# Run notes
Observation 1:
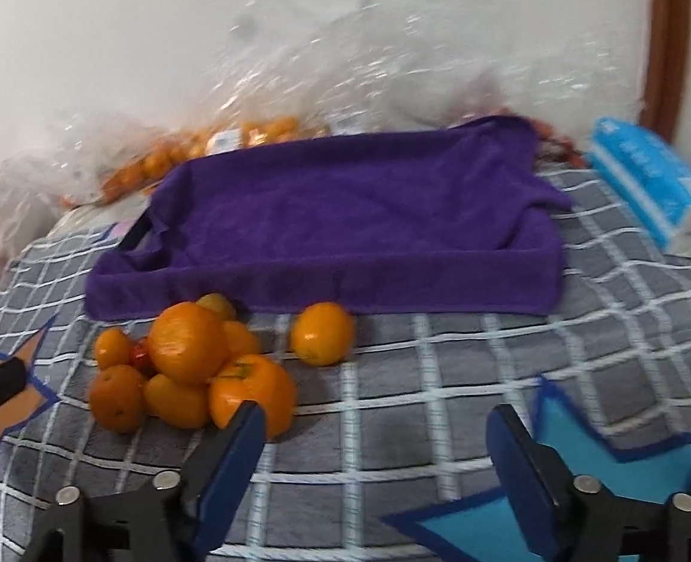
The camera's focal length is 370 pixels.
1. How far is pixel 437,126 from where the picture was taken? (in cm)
39 cm
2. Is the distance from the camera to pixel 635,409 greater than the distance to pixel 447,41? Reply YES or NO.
NO
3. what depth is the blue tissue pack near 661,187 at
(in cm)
21 cm
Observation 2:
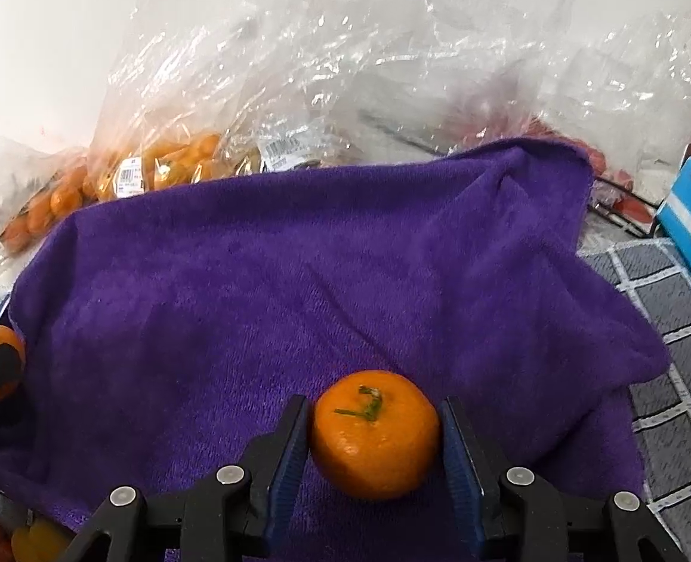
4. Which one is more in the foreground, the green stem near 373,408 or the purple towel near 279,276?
the green stem
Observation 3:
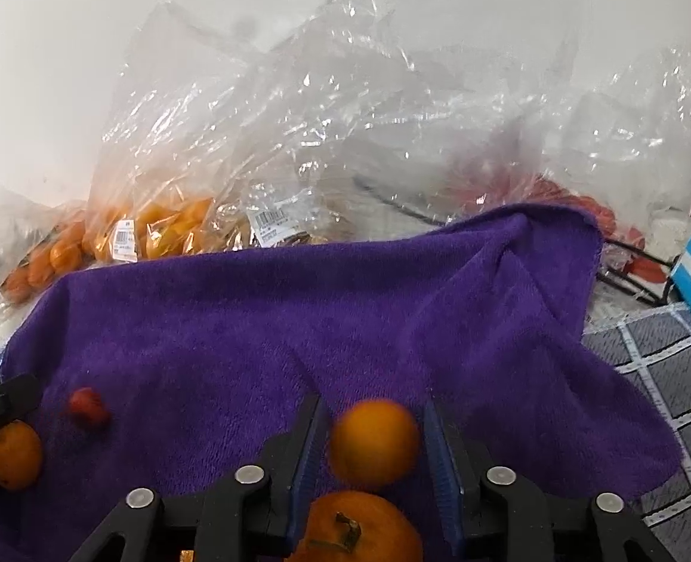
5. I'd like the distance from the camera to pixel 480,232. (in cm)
19 cm
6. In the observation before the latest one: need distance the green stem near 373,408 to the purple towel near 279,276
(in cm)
11 cm
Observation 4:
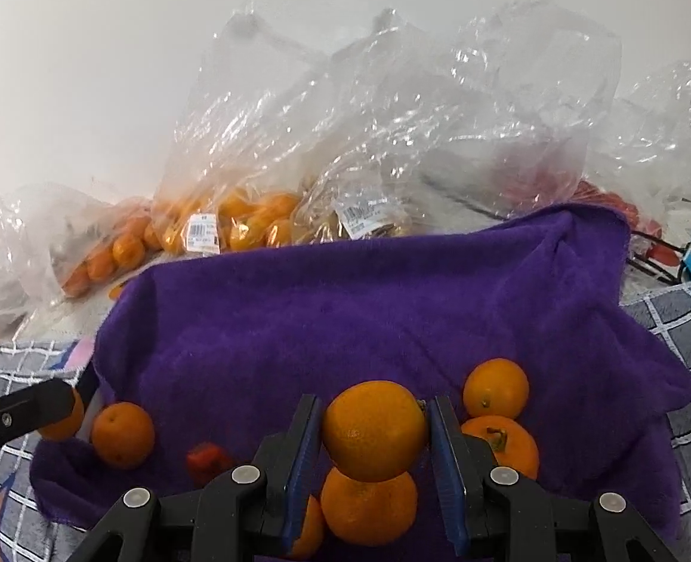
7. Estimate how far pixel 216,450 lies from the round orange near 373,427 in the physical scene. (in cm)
10 cm
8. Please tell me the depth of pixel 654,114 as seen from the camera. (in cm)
24 cm
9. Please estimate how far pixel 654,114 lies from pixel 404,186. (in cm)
27 cm
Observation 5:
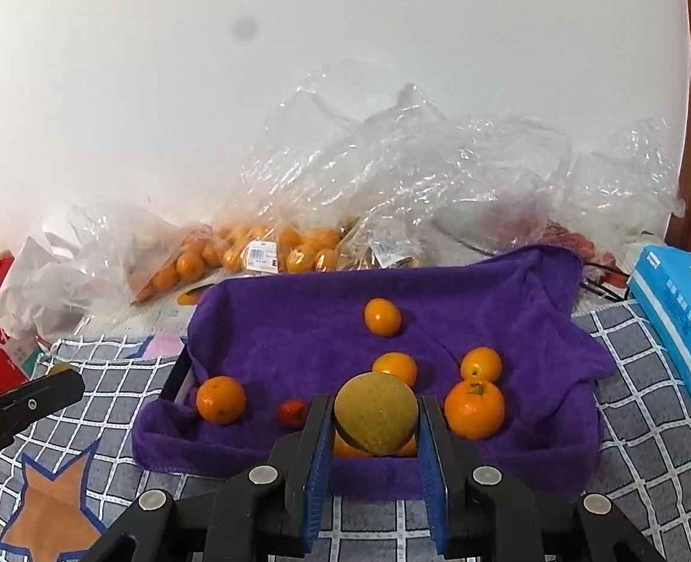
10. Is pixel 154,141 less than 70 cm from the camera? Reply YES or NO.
YES
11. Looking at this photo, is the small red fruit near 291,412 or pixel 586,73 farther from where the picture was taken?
pixel 586,73
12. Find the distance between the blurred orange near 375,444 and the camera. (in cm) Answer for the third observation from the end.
11 cm
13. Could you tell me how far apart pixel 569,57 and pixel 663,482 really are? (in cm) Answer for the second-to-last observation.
21 cm
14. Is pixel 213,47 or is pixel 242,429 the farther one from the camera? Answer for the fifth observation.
pixel 213,47
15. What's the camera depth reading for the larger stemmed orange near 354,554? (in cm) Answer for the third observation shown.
8 cm
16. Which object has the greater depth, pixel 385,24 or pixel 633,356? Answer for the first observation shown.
pixel 385,24
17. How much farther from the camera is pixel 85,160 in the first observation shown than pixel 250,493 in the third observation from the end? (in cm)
29 cm
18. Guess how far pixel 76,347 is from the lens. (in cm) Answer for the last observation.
39 cm
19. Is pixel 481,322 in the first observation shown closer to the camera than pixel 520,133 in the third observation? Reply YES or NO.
NO
